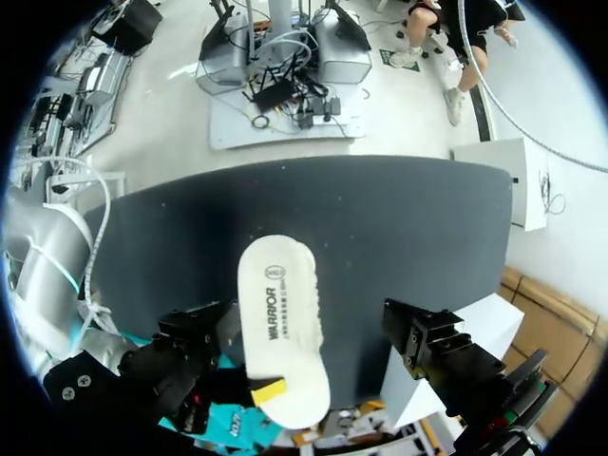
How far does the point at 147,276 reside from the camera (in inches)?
12.49

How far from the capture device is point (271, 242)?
6.40 inches

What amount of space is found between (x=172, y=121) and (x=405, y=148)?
1.40m

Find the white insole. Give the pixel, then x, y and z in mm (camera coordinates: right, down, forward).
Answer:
(277, 303), at (-27, 61, 165)

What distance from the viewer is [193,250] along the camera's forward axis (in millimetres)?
312

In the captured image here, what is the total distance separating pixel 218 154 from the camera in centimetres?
93.4

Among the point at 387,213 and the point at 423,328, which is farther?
the point at 387,213

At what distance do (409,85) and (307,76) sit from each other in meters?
0.69

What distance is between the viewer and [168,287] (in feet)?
1.06

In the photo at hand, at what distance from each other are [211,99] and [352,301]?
3.692 feet

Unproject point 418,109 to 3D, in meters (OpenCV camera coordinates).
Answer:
(0.678, -0.768, 0.940)

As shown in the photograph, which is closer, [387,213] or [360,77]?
[387,213]

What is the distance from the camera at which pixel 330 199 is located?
30.8 centimetres

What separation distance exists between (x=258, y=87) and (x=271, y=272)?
0.99m

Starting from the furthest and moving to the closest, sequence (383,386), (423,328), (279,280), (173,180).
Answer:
(383,386) → (173,180) → (279,280) → (423,328)

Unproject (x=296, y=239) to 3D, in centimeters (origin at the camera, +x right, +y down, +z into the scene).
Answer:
(-2.0, 1.1, 31.9)

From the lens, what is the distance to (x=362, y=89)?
2.957 feet

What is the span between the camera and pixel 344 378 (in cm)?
41.0
